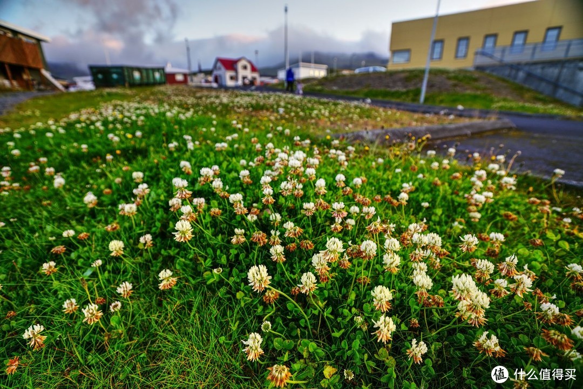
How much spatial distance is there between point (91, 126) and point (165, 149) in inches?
138

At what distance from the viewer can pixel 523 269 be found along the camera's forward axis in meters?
2.19

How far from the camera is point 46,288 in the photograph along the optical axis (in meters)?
2.12

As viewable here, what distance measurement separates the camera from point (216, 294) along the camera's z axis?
6.82 ft

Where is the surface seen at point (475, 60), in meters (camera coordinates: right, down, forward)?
(24.35, -17.77, 35.28)

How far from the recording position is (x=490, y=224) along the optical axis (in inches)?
110

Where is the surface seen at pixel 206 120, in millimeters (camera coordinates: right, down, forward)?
(-1977, -1726, 6191)

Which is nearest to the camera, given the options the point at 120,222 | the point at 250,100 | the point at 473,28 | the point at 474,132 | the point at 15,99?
the point at 120,222

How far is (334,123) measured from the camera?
302 inches

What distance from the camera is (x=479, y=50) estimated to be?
35344 mm

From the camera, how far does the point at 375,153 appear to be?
4855mm

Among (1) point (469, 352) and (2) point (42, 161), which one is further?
(2) point (42, 161)

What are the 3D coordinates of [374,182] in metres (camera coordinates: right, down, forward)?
(1.04, -0.15, 3.33)

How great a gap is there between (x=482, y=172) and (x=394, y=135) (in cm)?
302

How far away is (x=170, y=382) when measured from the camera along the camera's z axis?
159 centimetres

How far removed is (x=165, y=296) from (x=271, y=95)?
15.4m

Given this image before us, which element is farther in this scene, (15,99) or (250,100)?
(15,99)

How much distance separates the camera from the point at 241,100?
12.2 m

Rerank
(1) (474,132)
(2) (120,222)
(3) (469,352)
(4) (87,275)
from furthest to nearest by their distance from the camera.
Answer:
(1) (474,132)
(2) (120,222)
(4) (87,275)
(3) (469,352)

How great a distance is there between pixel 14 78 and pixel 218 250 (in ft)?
145

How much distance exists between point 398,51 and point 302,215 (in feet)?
161

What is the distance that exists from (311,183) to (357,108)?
9880 mm

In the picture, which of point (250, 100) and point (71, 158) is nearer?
point (71, 158)
